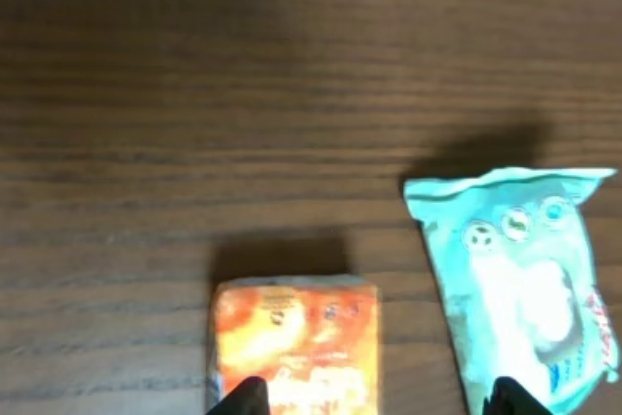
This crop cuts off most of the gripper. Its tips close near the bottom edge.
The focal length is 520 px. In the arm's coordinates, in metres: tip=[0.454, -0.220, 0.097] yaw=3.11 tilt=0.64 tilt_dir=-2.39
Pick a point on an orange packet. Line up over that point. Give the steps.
Orange packet: pixel (298, 386)
Going straight down, the gripper lands at: (262, 328)
Offset right in the picture ≈ 0.011 m
Offset up in the picture ≈ -0.019 m
Picture right, in the arm's axes = (cos(yaw), sin(yaw)) = (cos(3.11), sin(3.11)) = (-1.000, 0.032)
Picture up, in the arm's axes = (-sin(yaw), cos(yaw)) = (-0.032, -1.000)
Move = offset right × picture right + offset up × picture up = 0.011 × (-1.000, 0.032) + (-0.019) × (-0.032, -1.000) = (-0.010, 0.019) m
New position = tip + move = (0.454, -0.220) + (-0.010, 0.019) = (0.444, -0.201) m
Length of the move = √((-0.010)² + 0.019²) = 0.021 m
Lined up already (within 0.02 m)? 0.021 ≥ 0.02, so no
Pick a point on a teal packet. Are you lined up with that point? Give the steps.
Teal packet: pixel (523, 301)
Going straight down, the gripper lands at: (262, 328)
Offset right in the picture ≈ 0.098 m
Offset up in the picture ≈ 0.002 m
Picture right, in the arm's axes = (cos(yaw), sin(yaw)) = (cos(3.11), sin(3.11)) = (-1.000, 0.032)
Picture up, in the arm's axes = (-sin(yaw), cos(yaw)) = (-0.032, -1.000)
Move = offset right × picture right + offset up × picture up = 0.098 × (-1.000, 0.032) + 0.002 × (-0.032, -1.000) = (-0.098, 0.001) m
New position = tip + move = (0.454, -0.220) + (-0.098, 0.001) = (0.356, -0.219) m
Length of the move = √((-0.098)² + 0.001²) = 0.098 m
Lined up (within 0.02 m)? 0.098 ≥ 0.02, so no
